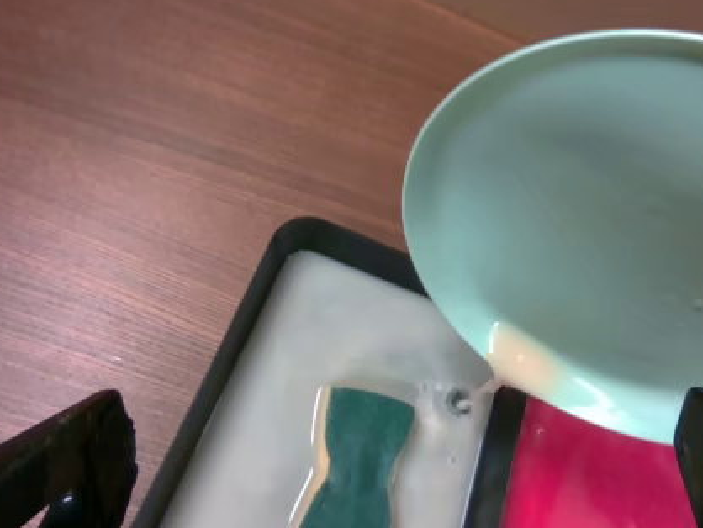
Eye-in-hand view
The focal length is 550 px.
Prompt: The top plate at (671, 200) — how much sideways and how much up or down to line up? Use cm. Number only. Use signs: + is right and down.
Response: [8.8, -0.1]

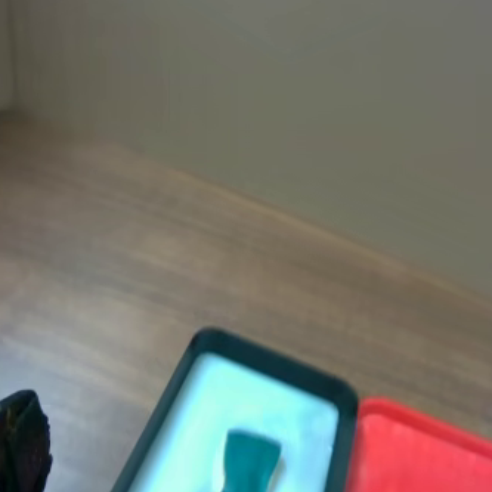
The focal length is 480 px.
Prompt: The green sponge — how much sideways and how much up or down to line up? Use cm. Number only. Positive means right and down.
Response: [-3.3, 29.2]

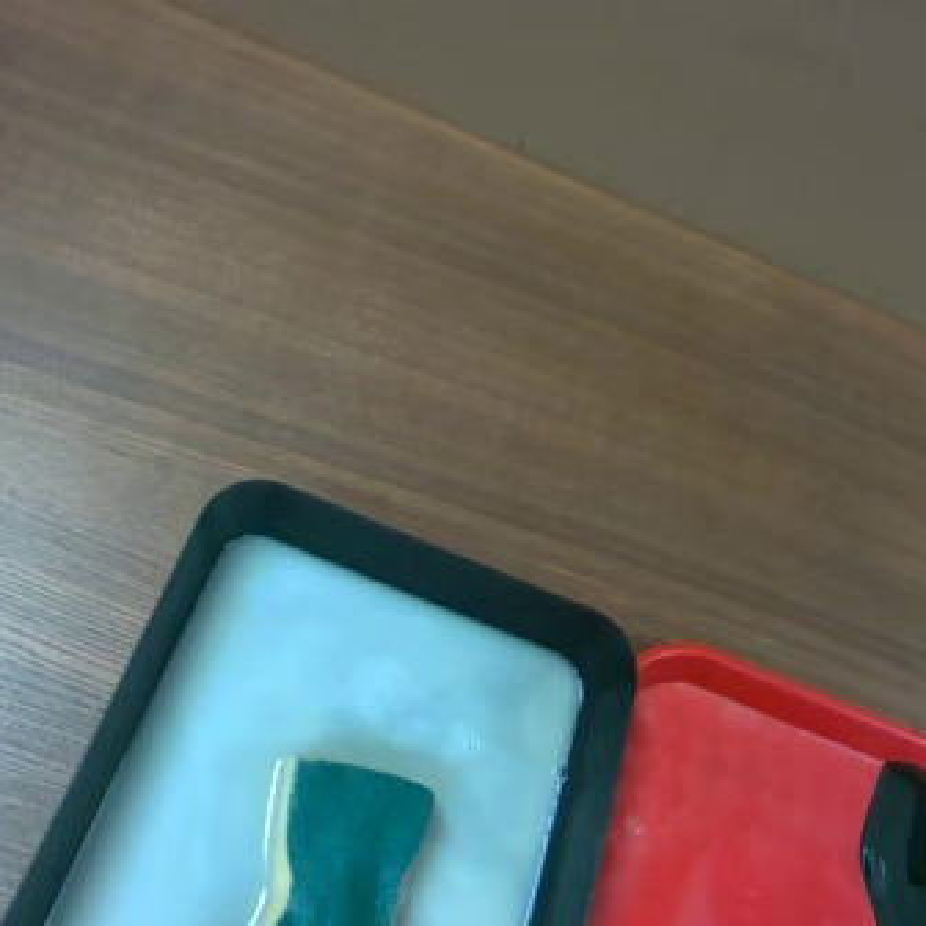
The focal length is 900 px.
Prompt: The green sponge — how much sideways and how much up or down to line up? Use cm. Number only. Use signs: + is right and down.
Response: [-2.6, 17.7]

